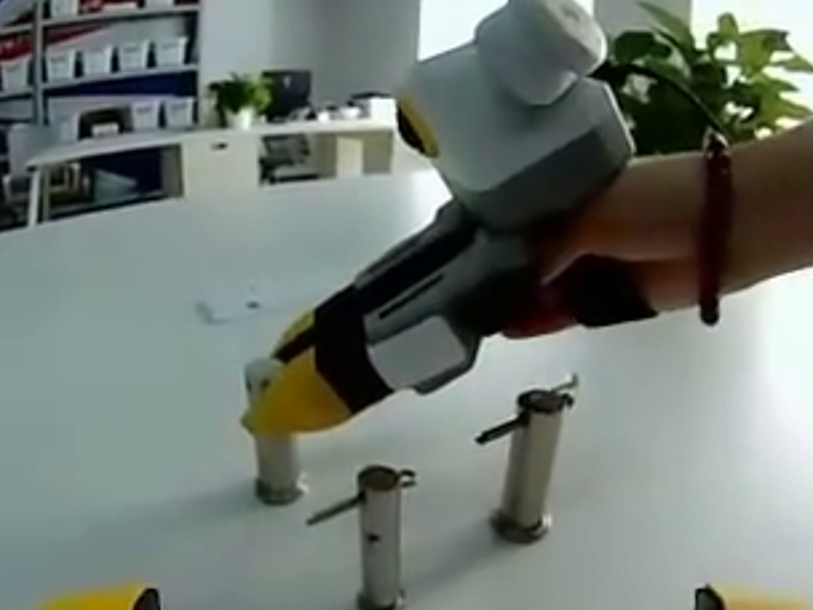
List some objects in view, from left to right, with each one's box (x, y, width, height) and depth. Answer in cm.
- white storage bin: [0, 59, 29, 32], 362.4 cm
- white desk: [27, 118, 369, 107], 265.7 cm
- white storage bin: [45, 51, 33, 32], 381.0 cm
- white storage bin: [152, 37, 38, 33], 435.0 cm
- green potted plant: [211, 75, 62, 53], 304.1 cm
- metal cylinder pin: [243, 359, 62, 147], 24.5 cm
- metal cylinder pin: [476, 377, 102, 166], 22.9 cm

